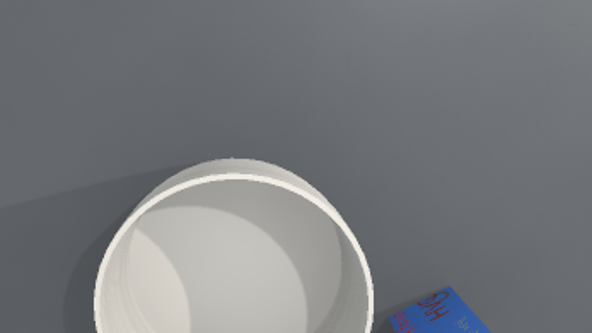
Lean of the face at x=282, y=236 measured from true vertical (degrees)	90 deg
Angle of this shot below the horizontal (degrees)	78 deg
